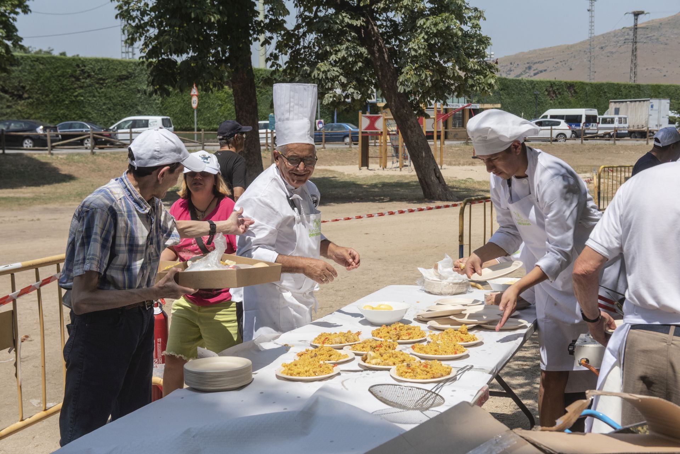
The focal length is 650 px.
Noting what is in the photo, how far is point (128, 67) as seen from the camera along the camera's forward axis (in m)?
37.0

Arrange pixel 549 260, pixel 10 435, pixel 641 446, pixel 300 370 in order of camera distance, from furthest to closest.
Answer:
1. pixel 10 435
2. pixel 549 260
3. pixel 300 370
4. pixel 641 446

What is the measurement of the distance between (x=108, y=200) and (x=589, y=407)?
2128 millimetres

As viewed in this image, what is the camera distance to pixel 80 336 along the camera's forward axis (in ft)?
8.95

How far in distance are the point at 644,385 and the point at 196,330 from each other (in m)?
2.54

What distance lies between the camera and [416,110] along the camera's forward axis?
17359 mm

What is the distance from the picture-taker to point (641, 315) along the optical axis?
92.8 inches

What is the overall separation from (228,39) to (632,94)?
5185 centimetres

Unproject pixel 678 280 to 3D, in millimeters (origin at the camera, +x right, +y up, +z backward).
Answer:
(1170, -184, -2238)

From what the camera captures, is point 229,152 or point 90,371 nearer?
point 90,371

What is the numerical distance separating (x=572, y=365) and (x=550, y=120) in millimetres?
40806

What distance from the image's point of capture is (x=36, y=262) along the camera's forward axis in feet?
13.4

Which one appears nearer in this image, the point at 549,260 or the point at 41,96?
the point at 549,260

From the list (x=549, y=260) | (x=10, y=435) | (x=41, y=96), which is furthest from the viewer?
(x=41, y=96)

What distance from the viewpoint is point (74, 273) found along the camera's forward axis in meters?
2.57

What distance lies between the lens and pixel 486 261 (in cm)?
397

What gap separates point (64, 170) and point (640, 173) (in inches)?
923

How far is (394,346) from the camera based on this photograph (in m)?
3.05

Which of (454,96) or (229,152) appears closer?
(229,152)

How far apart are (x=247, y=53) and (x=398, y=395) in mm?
14153

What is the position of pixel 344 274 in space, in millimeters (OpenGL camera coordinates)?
(68, -681, -9242)

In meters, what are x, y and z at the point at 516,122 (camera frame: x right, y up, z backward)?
(0.85, 0.51, -3.14)

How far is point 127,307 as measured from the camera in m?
2.81
